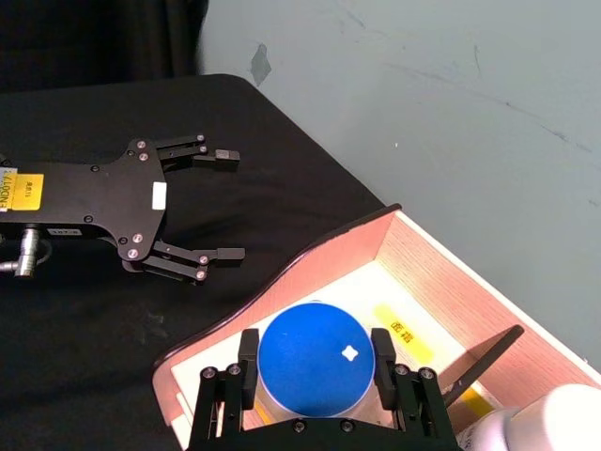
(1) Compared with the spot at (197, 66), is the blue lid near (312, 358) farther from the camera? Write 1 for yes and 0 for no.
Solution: 0
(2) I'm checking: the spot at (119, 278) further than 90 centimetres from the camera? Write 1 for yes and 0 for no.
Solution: 0
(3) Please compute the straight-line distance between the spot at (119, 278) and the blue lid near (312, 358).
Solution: 27.0 centimetres
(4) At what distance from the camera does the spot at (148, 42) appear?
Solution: 76.1 centimetres
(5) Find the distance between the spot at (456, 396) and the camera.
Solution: 17.9 centimetres
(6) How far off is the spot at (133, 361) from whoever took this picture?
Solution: 29.7 centimetres
